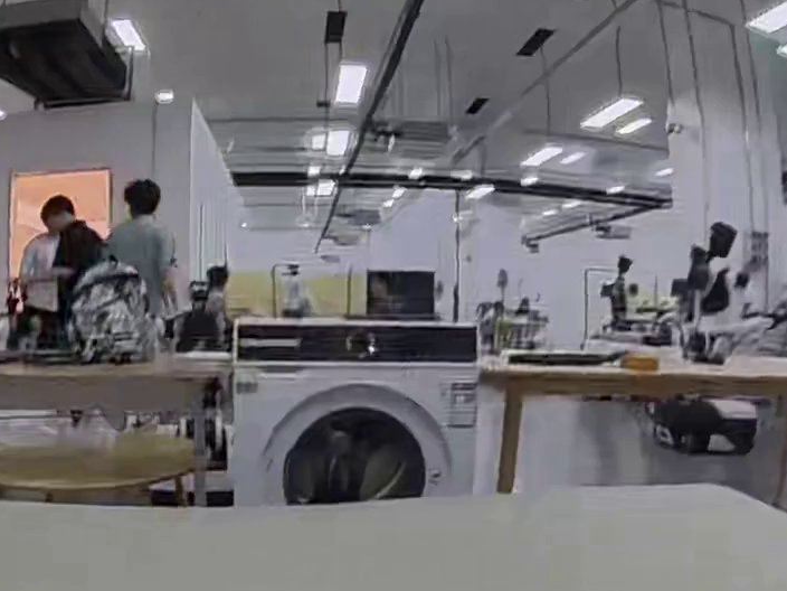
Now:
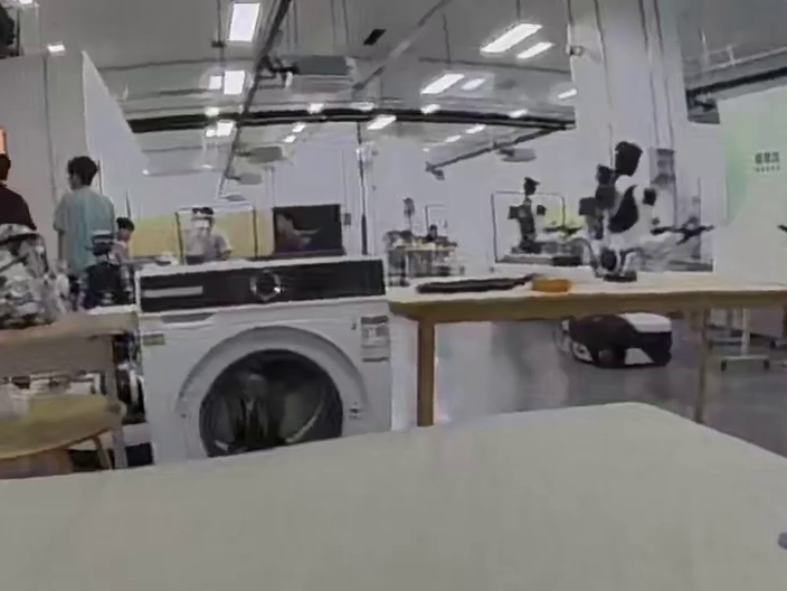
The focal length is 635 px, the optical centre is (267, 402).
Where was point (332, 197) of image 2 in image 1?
[427, 265]
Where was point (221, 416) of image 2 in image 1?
[304, 470]
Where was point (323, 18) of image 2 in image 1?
[428, 84]
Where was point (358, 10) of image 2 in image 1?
[462, 78]
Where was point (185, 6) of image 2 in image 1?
[293, 64]
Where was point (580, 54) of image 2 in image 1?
[679, 131]
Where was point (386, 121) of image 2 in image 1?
[484, 191]
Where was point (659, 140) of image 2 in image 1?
[753, 222]
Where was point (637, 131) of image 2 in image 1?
[733, 212]
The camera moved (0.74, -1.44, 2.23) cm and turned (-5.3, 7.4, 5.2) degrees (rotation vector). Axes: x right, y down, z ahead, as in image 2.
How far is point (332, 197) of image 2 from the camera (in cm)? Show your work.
Same point in image 1: (427, 265)
Lens distortion: small
With the camera's turn undone = (427, 265) rotated by (5.3, -7.4, -5.2) degrees = (329, 196)
Parallax in x = 329 - 332 = -3 px, too small to triangulate
Depth ≈ 792.2 cm
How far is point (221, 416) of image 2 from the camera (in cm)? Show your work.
Same point in image 1: (304, 470)
Lens distortion: small
With the camera's turn undone = (304, 470) rotated by (5.3, -7.4, -5.2) degrees = (225, 411)
Parallax in y = 411 - 416 = -5 px, too small to triangulate
Depth ≈ 150.6 cm
